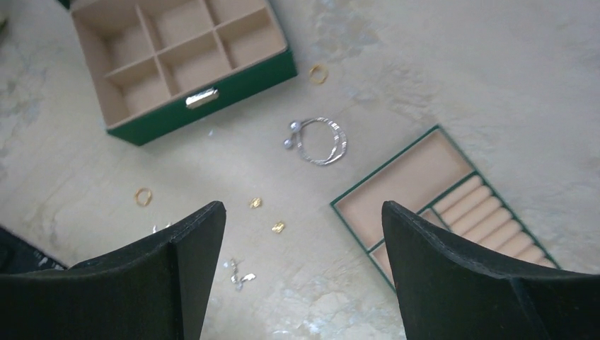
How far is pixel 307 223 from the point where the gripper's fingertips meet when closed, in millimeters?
220

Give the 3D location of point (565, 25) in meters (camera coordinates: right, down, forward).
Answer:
(0.324, -0.187, 0.379)

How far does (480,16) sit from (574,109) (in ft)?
0.525

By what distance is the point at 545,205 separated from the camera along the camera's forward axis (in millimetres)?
347

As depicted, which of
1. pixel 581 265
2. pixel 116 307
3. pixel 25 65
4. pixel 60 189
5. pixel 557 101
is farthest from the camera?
pixel 25 65

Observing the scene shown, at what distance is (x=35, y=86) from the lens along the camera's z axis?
42.5 cm

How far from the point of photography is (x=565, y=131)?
0.358m

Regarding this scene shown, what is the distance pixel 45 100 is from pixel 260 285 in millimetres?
389

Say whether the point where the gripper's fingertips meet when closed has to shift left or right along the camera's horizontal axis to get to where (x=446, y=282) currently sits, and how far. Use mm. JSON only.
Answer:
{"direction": "right", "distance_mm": 39}

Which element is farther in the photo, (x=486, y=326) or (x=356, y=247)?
(x=356, y=247)

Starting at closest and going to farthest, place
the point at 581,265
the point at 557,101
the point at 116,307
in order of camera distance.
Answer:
the point at 116,307 < the point at 581,265 < the point at 557,101

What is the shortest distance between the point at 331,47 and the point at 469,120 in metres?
0.195

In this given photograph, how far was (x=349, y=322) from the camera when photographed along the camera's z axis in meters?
0.344

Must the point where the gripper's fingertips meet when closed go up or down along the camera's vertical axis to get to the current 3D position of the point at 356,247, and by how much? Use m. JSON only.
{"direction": "down", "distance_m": 0.069}

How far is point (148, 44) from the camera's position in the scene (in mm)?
417

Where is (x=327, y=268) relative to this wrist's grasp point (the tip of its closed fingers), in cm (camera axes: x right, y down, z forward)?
(2.7, 9.2, 20.6)

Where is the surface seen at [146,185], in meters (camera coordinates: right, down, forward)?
(-0.204, 0.014, 0.390)

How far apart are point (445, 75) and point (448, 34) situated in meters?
0.057

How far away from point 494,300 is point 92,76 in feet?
1.448

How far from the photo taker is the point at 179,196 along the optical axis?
15.12 inches

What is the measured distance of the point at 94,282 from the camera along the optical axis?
0.189 ft

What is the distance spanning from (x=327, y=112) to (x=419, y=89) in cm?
11.8

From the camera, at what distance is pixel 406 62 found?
1.272 feet

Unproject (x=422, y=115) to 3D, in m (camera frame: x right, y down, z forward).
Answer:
(0.143, -0.073, 0.375)

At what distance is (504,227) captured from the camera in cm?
32.8

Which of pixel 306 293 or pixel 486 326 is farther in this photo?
pixel 306 293
